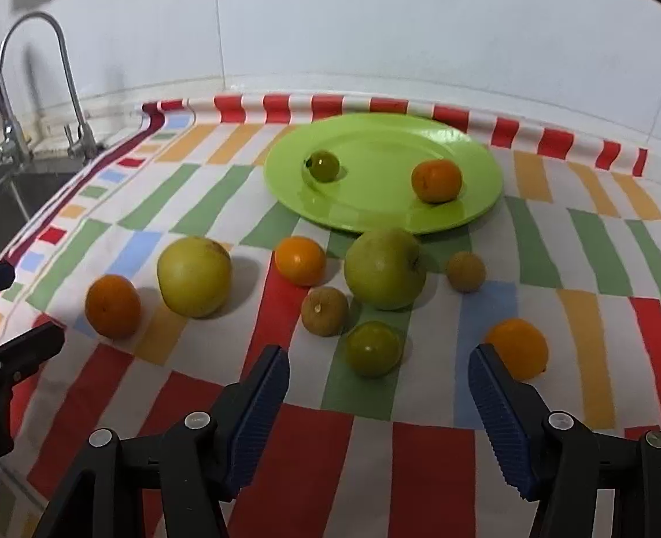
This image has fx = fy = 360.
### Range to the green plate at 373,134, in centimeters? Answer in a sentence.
Looking through the camera, the green plate at 373,134 is about 36.8 centimeters away.

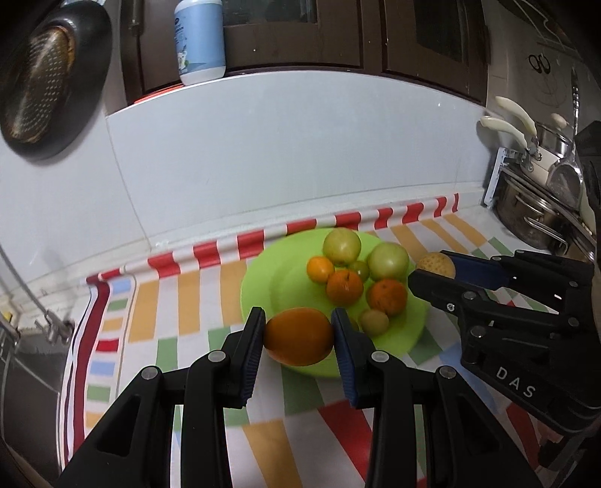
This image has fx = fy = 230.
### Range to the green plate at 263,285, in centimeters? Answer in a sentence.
Looking through the camera, the green plate at 263,285 is about 26.9 centimeters away.

